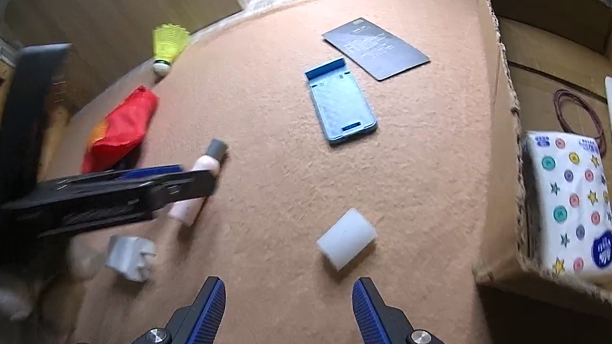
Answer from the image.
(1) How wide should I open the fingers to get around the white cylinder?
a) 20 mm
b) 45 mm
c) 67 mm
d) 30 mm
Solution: a
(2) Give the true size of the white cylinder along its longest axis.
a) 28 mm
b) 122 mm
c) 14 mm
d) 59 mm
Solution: a
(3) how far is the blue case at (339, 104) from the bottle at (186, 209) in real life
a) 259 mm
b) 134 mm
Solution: b
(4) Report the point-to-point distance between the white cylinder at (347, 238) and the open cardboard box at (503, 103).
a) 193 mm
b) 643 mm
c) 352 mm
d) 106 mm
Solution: d
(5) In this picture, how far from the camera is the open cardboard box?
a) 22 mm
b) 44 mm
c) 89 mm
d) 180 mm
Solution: c
